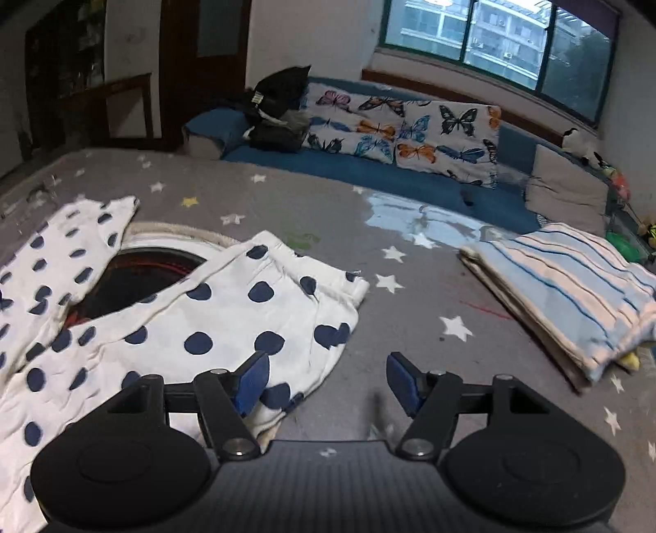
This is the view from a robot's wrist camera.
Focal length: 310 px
Question: depth from camera for the surface at <384, 362>
Measure in inches. Answer in a sentence.
Answer: The surface at <384, 362> appears at a camera distance of 8.2 in.

Question: How far away does the surface at <343, 137> sit from the point where this was shot? Measure in inches. Answer in a sentence.
Answer: The range from the camera to the surface at <343, 137> is 59.3 in.

Question: Has the surface at <539, 278> got more than 23 in of space between it and the camera? Return a boolean.
Answer: false

Question: Tell me how far it is between the surface at <76, 352> and the surface at <579, 228>. Measure in inches. Answer in a sentence.
Answer: The surface at <76, 352> and the surface at <579, 228> sit about 81.8 in from each other.

Question: What's the distance from my viewpoint to the surface at <222, 165>? Measure in inches. Answer in a sentence.
Answer: Judging by eye, the surface at <222, 165> is 17.3 in from the camera.

